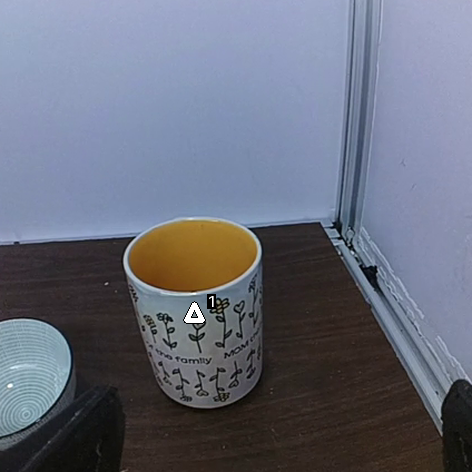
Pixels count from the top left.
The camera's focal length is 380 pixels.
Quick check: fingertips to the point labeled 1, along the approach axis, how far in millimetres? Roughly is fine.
approx. 98 mm
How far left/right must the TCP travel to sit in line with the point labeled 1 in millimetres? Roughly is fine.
left: 47 mm
